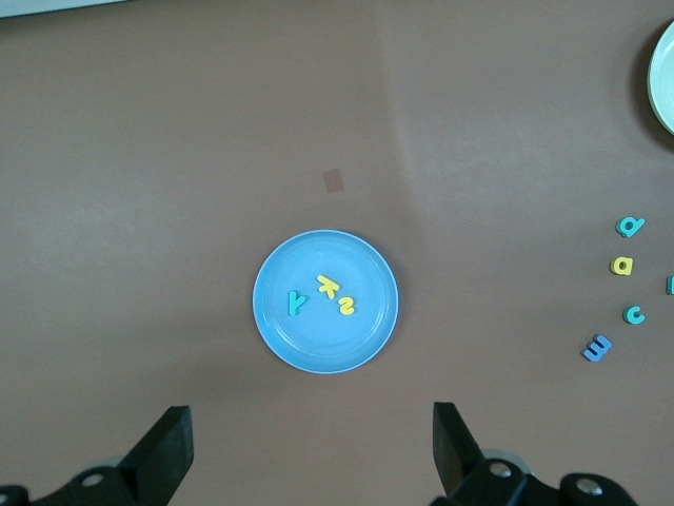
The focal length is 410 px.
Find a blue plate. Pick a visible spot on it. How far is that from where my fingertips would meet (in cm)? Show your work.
Where the fingertips would meet: at (314, 412), depth ≈ 16.4 cm
Blue plate: at (326, 289), depth ≈ 56.8 cm
Forward = object depth - fingertip depth = 56.8 - 16.4 = 40.4 cm
Right of the fingertips ≈ -0.8 cm
Down from the fingertips ≈ -1.8 cm
Straight-line distance = √(forward² + right² + down²) = √(40.4² + (-0.8)² + (-1.8)²) = 40.4 cm
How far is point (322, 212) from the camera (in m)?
0.57
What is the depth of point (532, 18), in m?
0.55
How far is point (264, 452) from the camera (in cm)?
59.3
